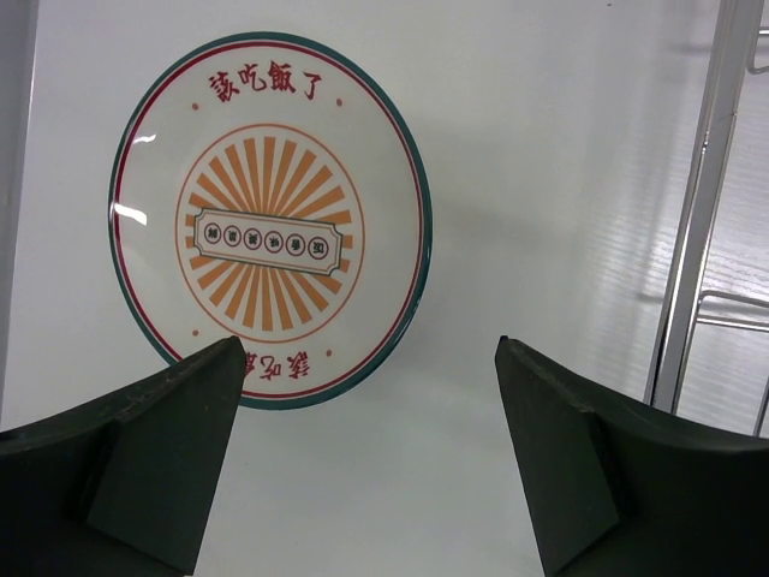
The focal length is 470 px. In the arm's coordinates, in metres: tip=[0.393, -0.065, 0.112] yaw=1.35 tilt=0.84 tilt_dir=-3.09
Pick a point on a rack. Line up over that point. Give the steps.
Rack: pixel (738, 24)
Going straight down, the gripper lands at: (431, 309)
Offset right in the image ≈ 0.131 m
Offset up in the image ≈ 0.123 m
Image right, in the arm's axes = (cos(yaw), sin(yaw)) = (cos(1.35), sin(1.35)) = (0.219, 0.976)
Image up, in the arm's axes = (-sin(yaw), cos(yaw)) = (-0.976, 0.219)
Move = offset right × image right + offset up × image up = 0.131 × (0.219, 0.976) + 0.123 × (-0.976, 0.219) = (-0.091, 0.155) m
New position = tip + move = (0.393, -0.065) + (-0.091, 0.155) = (0.302, 0.090) m
Length of the move = √((-0.091)² + 0.155²) = 0.180 m
Lined up before moving (within 0.02 m)? 0.180 ≥ 0.02, so no
